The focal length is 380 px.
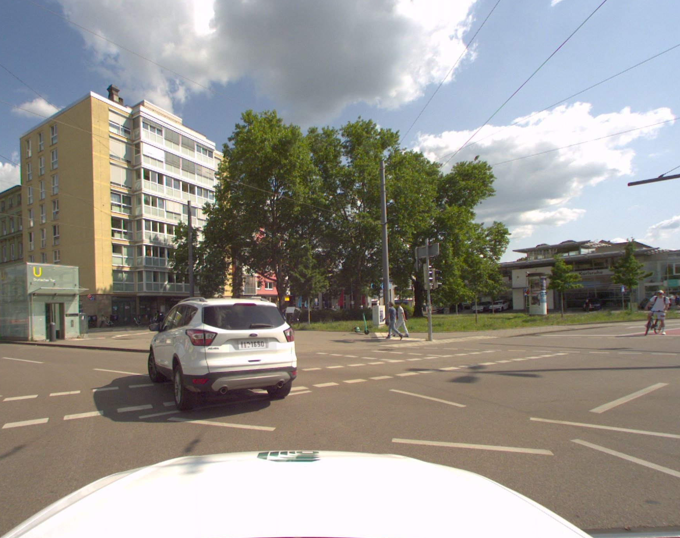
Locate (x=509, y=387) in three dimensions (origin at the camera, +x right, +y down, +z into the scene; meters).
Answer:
(2.84, 2.04, 6.86)

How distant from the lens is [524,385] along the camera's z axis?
7.02 meters

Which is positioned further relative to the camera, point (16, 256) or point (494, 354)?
point (16, 256)

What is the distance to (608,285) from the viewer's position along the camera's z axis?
6406 cm

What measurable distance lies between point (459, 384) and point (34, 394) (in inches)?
306

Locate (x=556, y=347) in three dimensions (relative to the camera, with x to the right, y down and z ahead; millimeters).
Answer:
(7119, 2669, 13799)

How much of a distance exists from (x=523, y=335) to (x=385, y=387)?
1467 cm

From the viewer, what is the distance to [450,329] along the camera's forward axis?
21.5 m

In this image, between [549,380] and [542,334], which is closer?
[549,380]

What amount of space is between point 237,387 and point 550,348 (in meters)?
12.0

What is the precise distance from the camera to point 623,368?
8.81m

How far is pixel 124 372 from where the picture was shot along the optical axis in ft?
27.0

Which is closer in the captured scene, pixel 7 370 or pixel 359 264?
pixel 7 370

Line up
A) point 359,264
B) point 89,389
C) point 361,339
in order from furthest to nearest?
point 359,264 > point 361,339 > point 89,389

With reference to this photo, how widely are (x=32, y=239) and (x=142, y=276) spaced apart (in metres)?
15.1

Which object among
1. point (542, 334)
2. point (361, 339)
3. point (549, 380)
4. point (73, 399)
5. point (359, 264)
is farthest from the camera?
point (359, 264)

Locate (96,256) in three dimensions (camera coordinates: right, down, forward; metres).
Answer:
(-23.79, -1.26, 33.91)

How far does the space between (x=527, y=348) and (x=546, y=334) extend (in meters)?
7.10

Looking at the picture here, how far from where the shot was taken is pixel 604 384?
7.11 meters

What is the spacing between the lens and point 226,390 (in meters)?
4.68

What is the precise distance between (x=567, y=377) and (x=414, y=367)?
9.65 feet

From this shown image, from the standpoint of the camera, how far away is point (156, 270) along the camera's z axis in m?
40.0

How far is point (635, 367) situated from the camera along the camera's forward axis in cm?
895
